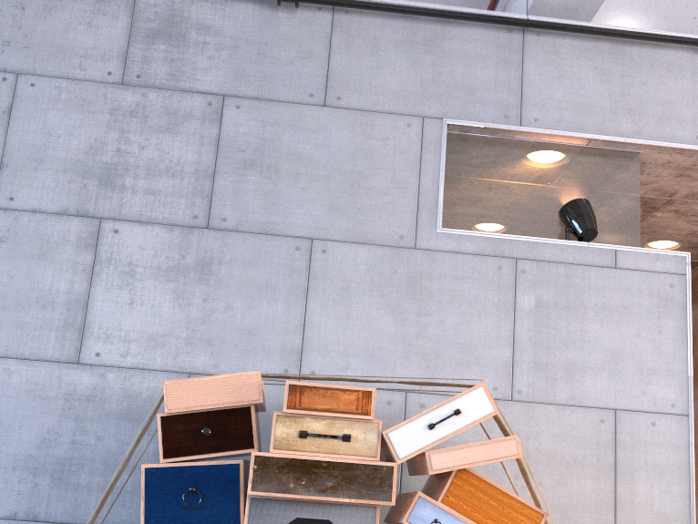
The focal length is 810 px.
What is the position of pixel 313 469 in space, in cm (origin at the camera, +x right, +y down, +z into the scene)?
(-12, 74, 285)

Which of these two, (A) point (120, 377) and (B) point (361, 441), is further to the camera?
(A) point (120, 377)

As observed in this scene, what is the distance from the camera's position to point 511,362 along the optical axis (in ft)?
12.5

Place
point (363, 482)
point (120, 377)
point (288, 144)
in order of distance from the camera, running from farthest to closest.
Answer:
1. point (288, 144)
2. point (120, 377)
3. point (363, 482)

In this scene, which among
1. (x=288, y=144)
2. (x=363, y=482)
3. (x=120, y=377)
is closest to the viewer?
(x=363, y=482)

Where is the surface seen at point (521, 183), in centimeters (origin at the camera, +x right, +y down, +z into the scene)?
(89, -40, 416)

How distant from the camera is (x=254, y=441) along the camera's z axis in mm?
2964

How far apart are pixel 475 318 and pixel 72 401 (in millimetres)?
1893

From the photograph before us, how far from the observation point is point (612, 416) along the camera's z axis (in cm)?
377

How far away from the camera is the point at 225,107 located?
4043 millimetres

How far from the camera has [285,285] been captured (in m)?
3.82

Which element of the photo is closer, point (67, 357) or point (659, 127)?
point (67, 357)

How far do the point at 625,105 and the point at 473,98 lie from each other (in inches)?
31.6

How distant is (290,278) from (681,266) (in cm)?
194

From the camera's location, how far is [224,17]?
4172 millimetres

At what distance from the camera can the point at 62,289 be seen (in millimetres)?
3742

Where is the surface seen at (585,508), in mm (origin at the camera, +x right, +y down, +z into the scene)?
(1087, 1134, 3647)

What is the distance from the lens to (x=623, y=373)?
3.83 meters

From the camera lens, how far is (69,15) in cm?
411

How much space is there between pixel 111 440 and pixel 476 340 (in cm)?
173

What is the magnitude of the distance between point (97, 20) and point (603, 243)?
110 inches

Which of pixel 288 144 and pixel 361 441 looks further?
pixel 288 144

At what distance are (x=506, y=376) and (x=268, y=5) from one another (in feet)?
7.32
